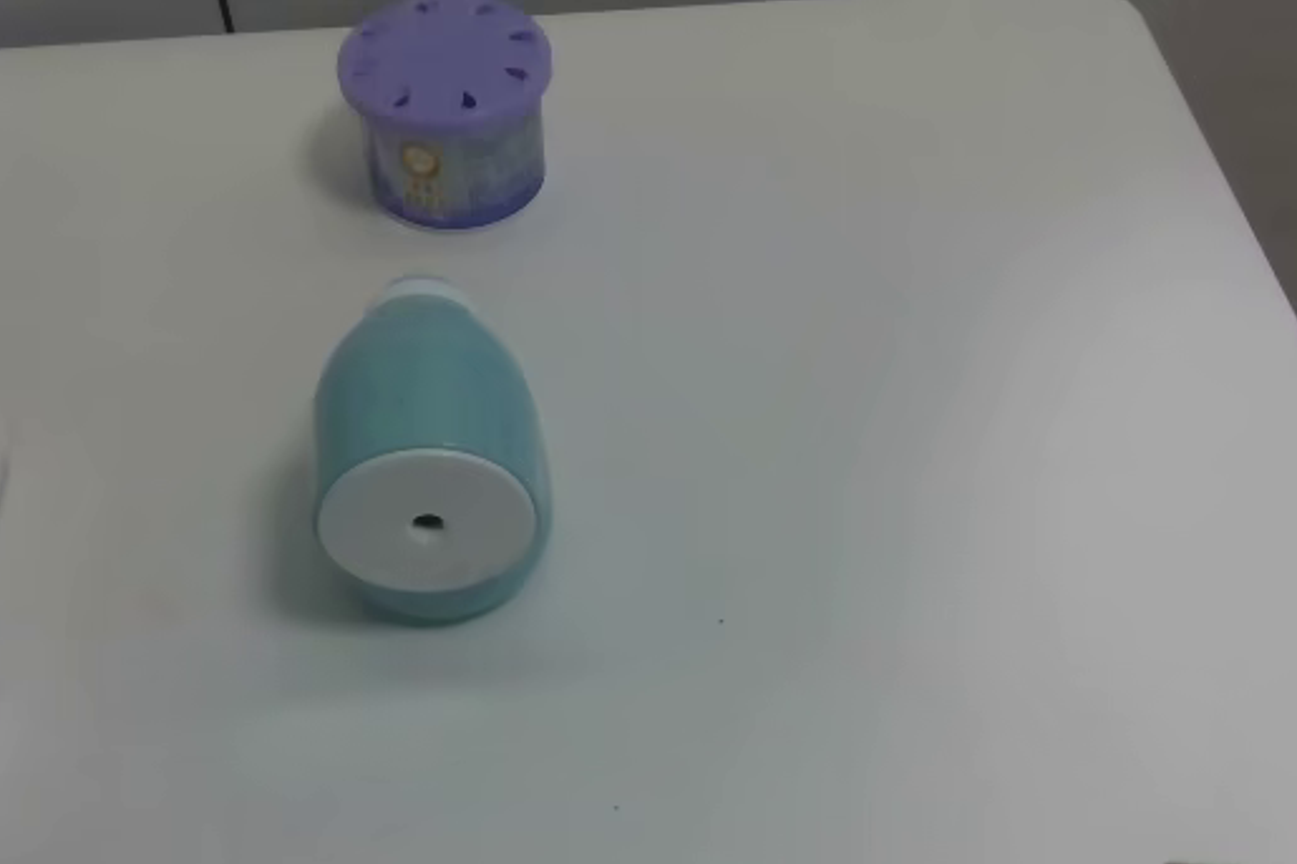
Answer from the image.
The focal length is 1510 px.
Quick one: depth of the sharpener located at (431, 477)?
Approx. 392 millimetres.

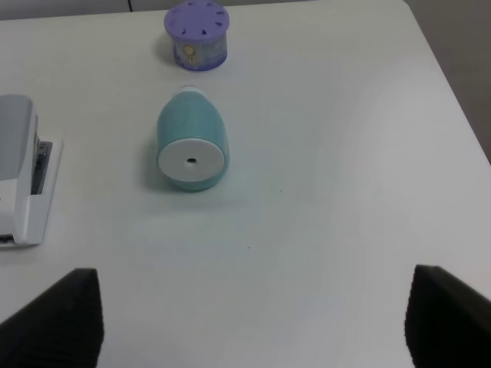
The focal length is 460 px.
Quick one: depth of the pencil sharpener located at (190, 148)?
Approx. 394 millimetres.

